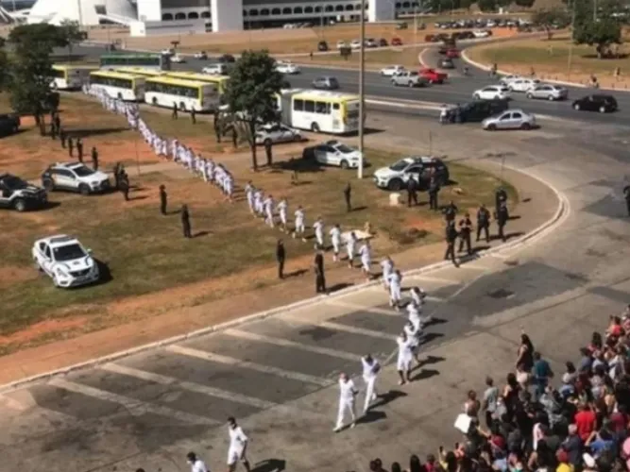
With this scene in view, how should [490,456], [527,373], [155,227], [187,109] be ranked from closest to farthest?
[490,456], [527,373], [155,227], [187,109]

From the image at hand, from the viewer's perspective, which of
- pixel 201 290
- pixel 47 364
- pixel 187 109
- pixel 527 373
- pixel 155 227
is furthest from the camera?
pixel 187 109

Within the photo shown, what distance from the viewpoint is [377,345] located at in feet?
65.5

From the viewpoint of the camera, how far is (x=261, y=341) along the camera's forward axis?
20.4 meters

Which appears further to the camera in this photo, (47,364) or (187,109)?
(187,109)

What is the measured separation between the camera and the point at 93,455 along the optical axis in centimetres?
1503

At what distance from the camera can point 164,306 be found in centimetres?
2305

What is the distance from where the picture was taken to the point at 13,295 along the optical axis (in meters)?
24.3

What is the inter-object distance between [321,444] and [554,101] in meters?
52.6

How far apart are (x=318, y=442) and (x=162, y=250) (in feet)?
46.9

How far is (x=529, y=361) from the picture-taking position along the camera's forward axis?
1637 centimetres

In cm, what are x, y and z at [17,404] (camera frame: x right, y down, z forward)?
(-663, 376, 1732)

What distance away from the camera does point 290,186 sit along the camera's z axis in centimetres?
3692

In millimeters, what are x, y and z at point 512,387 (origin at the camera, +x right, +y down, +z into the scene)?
(3589, 2761, 14577)

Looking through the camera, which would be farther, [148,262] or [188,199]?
[188,199]

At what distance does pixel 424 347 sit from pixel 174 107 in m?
43.7

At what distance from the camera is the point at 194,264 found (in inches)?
1045

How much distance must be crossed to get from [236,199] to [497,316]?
52.5ft

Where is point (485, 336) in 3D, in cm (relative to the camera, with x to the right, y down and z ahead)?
(428, 254, 2018)

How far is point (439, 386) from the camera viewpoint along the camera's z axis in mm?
17524

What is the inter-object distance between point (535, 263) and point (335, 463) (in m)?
13.5

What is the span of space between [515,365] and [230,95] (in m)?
24.3

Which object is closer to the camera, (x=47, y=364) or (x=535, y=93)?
(x=47, y=364)
